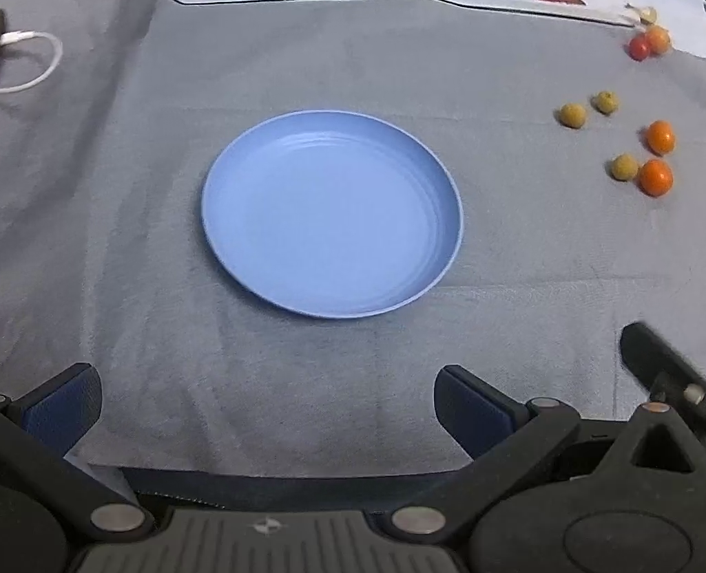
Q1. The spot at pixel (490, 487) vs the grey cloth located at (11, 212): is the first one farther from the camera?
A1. no

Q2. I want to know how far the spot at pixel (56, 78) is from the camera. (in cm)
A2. ~30.1 cm

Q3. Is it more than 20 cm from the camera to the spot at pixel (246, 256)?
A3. yes

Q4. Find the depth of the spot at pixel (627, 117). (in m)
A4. ~0.500 m

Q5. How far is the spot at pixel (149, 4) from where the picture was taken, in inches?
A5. ~17.4 in

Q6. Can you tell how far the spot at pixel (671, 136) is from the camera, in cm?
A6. ~46.3 cm

